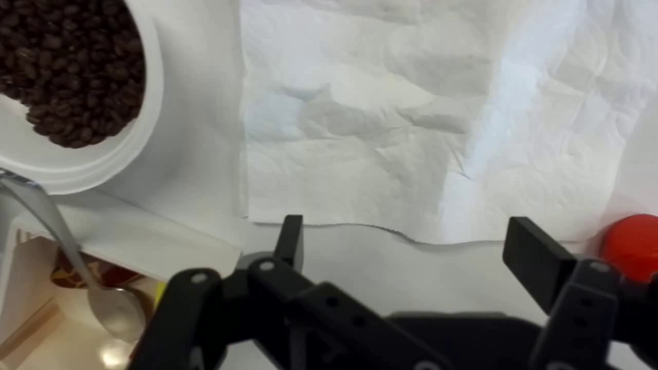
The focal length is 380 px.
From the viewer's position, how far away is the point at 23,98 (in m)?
0.247

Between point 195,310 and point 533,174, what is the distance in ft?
0.871

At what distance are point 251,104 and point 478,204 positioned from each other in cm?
18.3

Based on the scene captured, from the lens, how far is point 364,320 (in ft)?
0.279

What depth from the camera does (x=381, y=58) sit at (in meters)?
0.250

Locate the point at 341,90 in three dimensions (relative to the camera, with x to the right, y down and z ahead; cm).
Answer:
(0.7, -6.5, 25.6)

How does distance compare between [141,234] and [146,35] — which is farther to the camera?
[141,234]

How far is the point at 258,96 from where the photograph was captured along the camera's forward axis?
257 mm

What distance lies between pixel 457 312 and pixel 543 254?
22.0cm

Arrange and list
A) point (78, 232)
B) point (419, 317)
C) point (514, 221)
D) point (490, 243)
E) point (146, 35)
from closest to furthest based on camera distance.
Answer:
1. point (419, 317)
2. point (514, 221)
3. point (146, 35)
4. point (78, 232)
5. point (490, 243)

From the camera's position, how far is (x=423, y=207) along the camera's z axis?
0.940 ft

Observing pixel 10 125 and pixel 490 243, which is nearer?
pixel 10 125

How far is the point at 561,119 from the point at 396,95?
11.9 centimetres

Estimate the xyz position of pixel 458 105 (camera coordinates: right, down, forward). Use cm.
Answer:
(8.7, -5.6, 25.8)

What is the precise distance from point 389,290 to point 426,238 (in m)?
0.058

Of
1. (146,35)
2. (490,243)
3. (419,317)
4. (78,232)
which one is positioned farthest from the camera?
(490,243)

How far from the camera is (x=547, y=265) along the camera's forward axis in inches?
5.10

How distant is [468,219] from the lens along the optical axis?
291mm

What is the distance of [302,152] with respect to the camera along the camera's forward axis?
0.273m

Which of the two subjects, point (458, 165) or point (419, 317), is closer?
point (419, 317)

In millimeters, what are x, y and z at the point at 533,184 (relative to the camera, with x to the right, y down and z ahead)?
(152, -2, 284)

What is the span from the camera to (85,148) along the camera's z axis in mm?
253

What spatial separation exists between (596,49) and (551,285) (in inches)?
7.90
